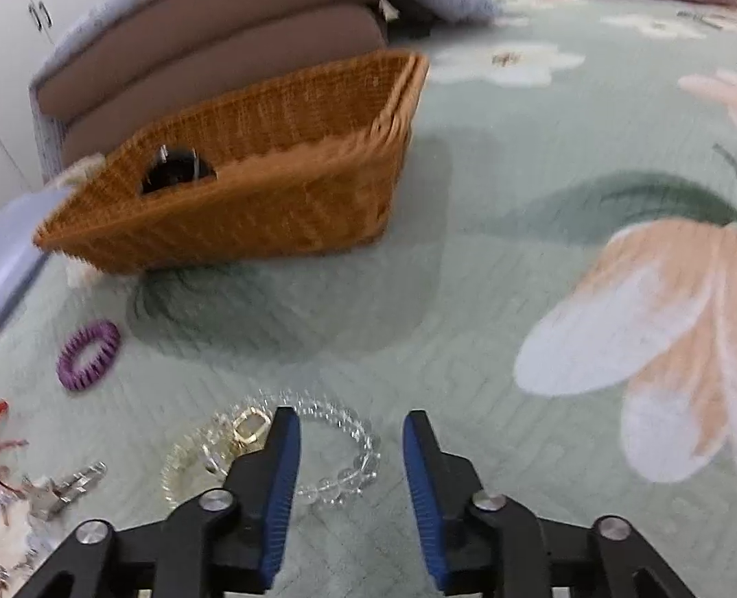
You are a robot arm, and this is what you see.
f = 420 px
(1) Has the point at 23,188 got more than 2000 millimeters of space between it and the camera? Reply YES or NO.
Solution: NO
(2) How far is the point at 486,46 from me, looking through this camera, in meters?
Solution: 0.464 meters
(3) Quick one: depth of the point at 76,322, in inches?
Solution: 10.3 inches
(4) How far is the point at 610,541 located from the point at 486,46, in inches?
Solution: 22.1 inches
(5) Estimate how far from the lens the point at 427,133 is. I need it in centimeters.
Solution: 30.1 centimeters
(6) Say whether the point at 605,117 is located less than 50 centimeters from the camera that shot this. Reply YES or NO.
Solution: YES
